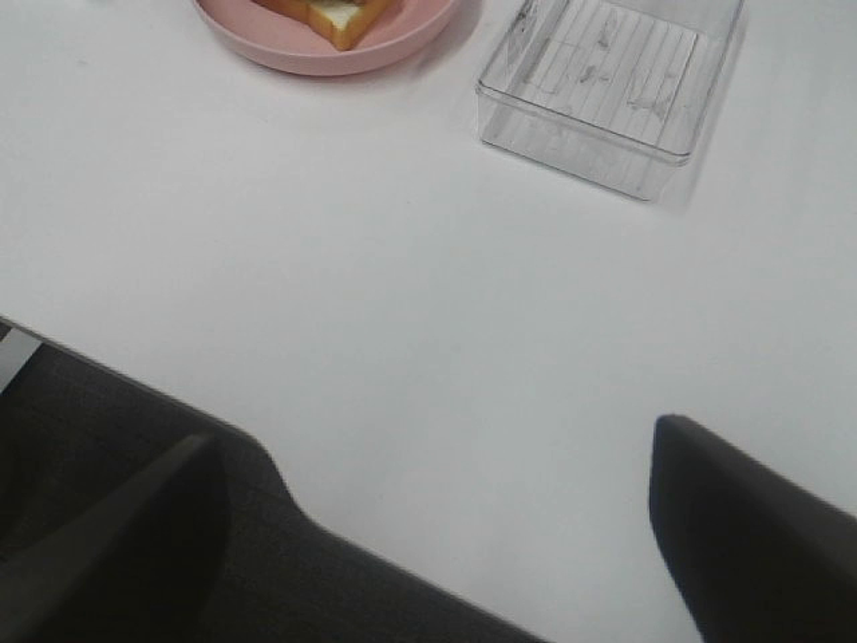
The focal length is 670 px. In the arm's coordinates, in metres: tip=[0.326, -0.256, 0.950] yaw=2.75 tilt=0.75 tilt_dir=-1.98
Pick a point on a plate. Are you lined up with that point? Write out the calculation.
Plate: pixel (275, 40)
Spot straight below the gripper: (408, 534)
Gap right in the picture ≈ -0.096 m
Gap up in the picture ≈ 0.329 m
Picture right, in the arm's axes = (cos(yaw), sin(yaw)) = (cos(2.75), sin(2.75)) = (-0.924, 0.382)
Picture up, in the arm's axes = (-sin(yaw), cos(yaw)) = (-0.382, -0.924)
Move = gap right * picture right + gap up * picture up = -0.096 * (-0.924, 0.382) + 0.329 * (-0.382, -0.924) = (-0.037, -0.341) m
Goal = tip + move = (0.326, -0.256) + (-0.037, -0.341) = (0.289, -0.597) m
Distance to move = sqrt((-0.037)^2 + (-0.341)^2) = 0.343 m
Lined up (within 0.02 m)? 0.343 >= 0.02, so no
